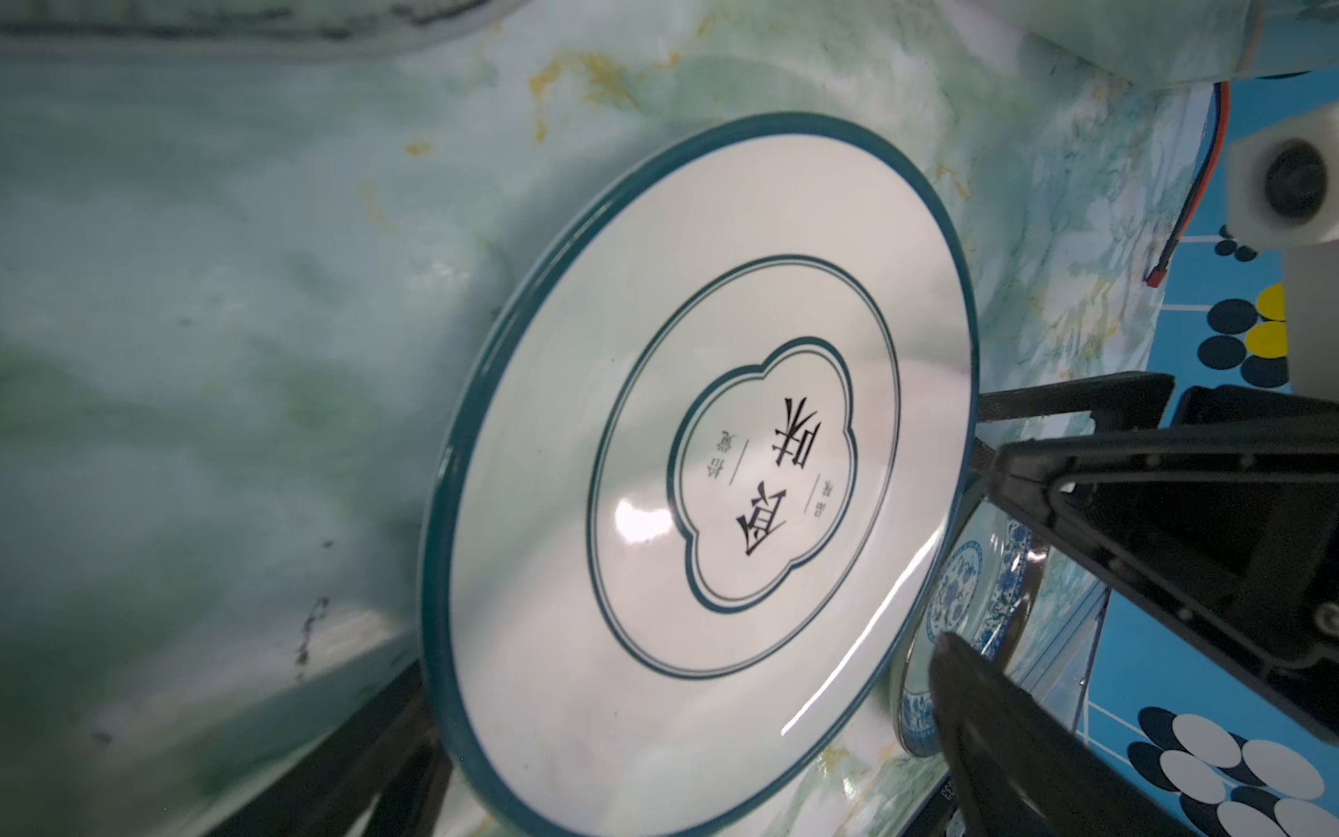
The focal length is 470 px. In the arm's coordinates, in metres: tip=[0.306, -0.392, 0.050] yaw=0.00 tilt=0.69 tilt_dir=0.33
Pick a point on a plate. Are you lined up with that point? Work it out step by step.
Plate: at (694, 495)
Going straight down, the gripper lands at: (628, 592)
Gap right in the image: about 0.021 m
Gap up in the image: about 0.018 m
Image right, in the arm's axes = (cos(yaw), sin(yaw)) = (cos(0.00), sin(0.00)) = (1.000, 0.000)
Image up, in the arm's axes = (-sin(yaw), cos(yaw)) = (0.000, 1.000)
Move = gap right * image right + gap up * image up = 0.021 * (1.000, 0.000) + 0.018 * (0.000, 1.000) = (0.021, 0.018) m
New position = tip + move = (0.306, -0.392) + (0.021, 0.018) = (0.327, -0.374) m
Distance to move = sqrt(0.021^2 + 0.018^2) = 0.028 m
Lined up (within 0.02 m)? 0.028 >= 0.02, so no
